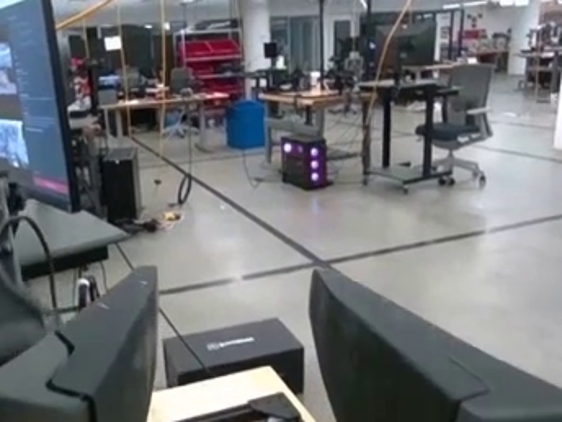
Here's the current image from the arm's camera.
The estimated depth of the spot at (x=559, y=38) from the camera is 658.8 cm.
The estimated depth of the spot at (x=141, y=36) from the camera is 584.1 cm.
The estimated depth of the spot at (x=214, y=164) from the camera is 628.9 cm.
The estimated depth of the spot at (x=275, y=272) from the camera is 347.5 cm.
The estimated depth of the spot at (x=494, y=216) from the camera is 447.4 cm.
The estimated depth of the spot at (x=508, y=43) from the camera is 665.1 cm.
